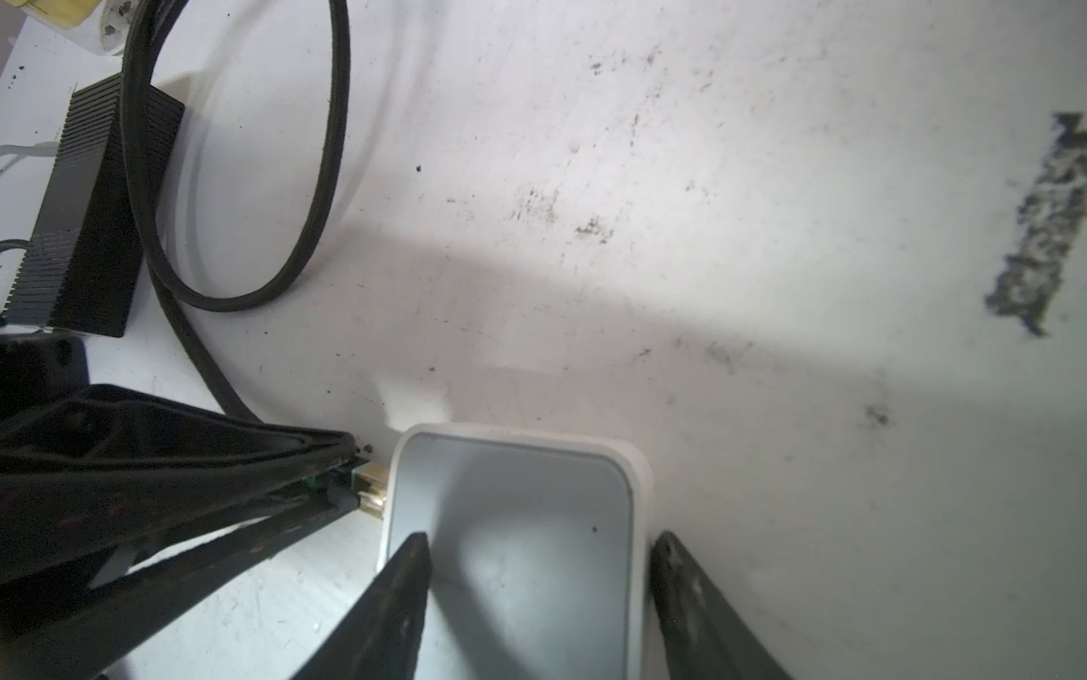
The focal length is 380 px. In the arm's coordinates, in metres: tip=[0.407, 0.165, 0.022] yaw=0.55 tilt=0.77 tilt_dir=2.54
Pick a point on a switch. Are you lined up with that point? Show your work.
Switch: at (530, 488)
Going straight down, the gripper lands at: (539, 553)
Error right in the image ≈ 0.001 m
Error up in the image ≈ 0.016 m
Image right, in the arm's axes = (cos(yaw), sin(yaw)) = (cos(0.55), sin(0.55)) = (0.853, 0.523)
Image up, in the arm's axes = (-sin(yaw), cos(yaw)) = (-0.523, 0.853)
Move = error right * image right + error up * image up = 0.001 * (0.853, 0.523) + 0.016 * (-0.523, 0.853) = (-0.008, 0.014) m
Target = tip + move = (0.407, 0.165) + (-0.008, 0.014) = (0.399, 0.179) m
Distance to move = sqrt((-0.008)^2 + 0.014^2) = 0.016 m
Lined up (within 0.02 m)? 0.016 < 0.02, so yes
